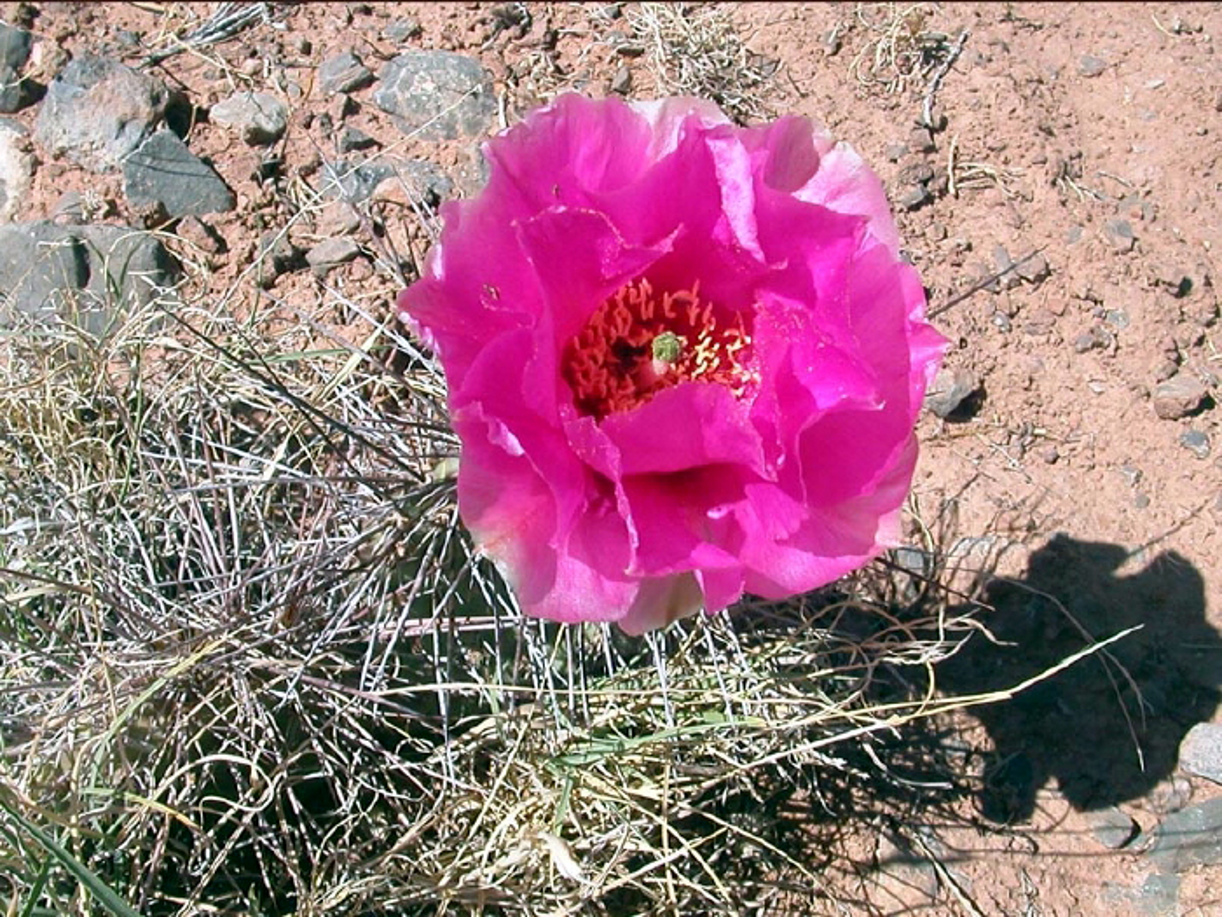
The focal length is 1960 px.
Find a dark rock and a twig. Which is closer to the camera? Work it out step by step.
Dark rock: pixel (100, 112), depth ≈ 38.2 cm
Twig: pixel (981, 285), depth ≈ 30.1 cm
Compare the depths: 30.1 < 38.2
Answer: twig
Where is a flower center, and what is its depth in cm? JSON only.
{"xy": [653, 350], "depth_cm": 27.5}
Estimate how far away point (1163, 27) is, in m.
0.429
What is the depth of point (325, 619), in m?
0.308
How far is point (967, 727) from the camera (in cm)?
34.3
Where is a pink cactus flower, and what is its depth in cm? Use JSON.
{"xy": [676, 357], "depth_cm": 27.6}
